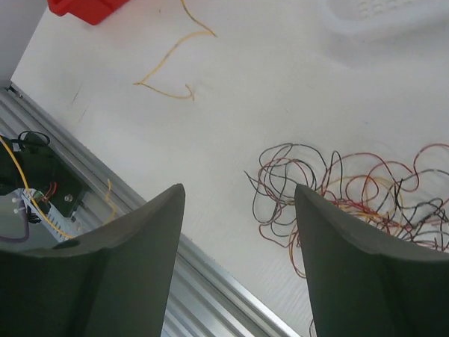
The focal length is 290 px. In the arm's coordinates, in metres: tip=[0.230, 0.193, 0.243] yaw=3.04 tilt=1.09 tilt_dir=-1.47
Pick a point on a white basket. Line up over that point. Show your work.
White basket: pixel (362, 8)
Spot straight below the gripper: (312, 200)
Error right in the image ≈ 0.077 m
Error up in the image ≈ 0.238 m
Image right, in the arm's axes = (cos(yaw), sin(yaw)) = (cos(3.04), sin(3.04)) = (-0.995, 0.101)
Image up, in the arm's axes = (-sin(yaw), cos(yaw)) = (-0.101, -0.995)
Move = error right × image right + error up × image up = 0.077 × (-0.995, 0.101) + 0.238 × (-0.101, -0.995) = (-0.101, -0.229) m
Goal = tip + move = (0.230, 0.193) + (-0.101, -0.229) = (0.129, -0.036) m
Length of the move = √((-0.101)² + (-0.229)²) = 0.250 m
Lined up to begin with (within 0.02 m)? 0.250 ≥ 0.02, so no
